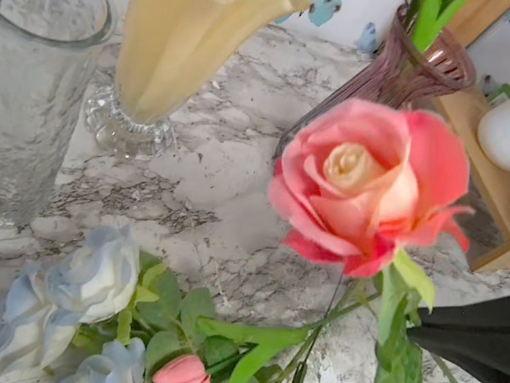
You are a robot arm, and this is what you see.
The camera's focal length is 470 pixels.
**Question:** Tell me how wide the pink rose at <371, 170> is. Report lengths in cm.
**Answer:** About 7.2 cm

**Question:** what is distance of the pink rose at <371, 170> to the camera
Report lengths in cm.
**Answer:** About 17.2 cm

